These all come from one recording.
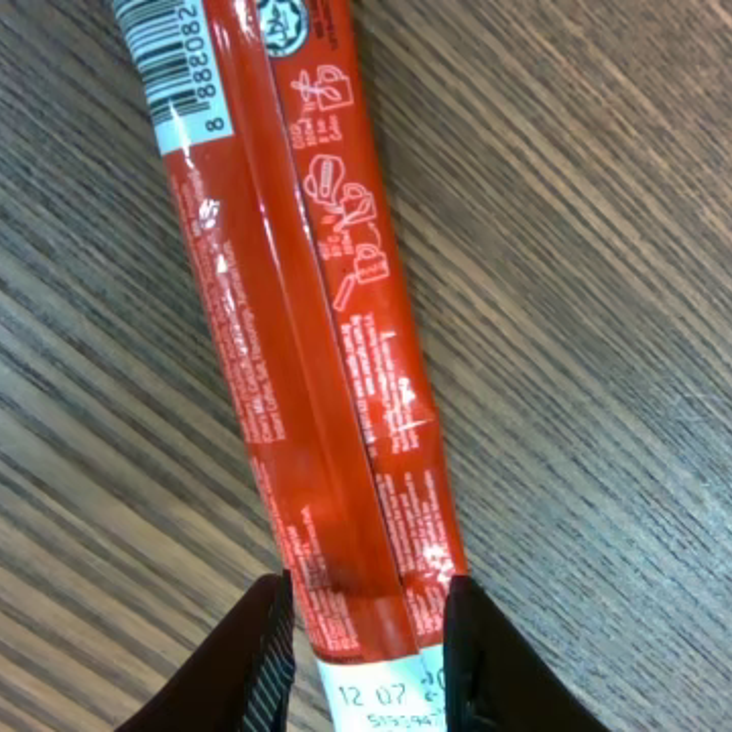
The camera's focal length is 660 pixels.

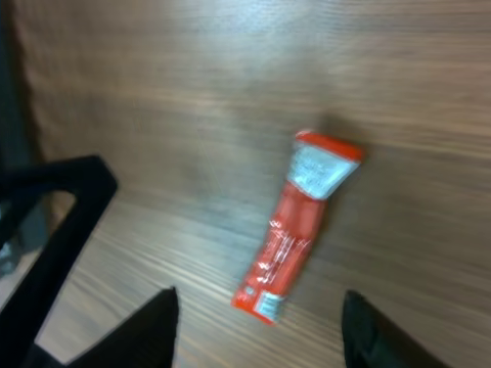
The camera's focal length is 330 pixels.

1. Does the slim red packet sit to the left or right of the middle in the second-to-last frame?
left
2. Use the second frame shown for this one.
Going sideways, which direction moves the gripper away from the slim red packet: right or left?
left
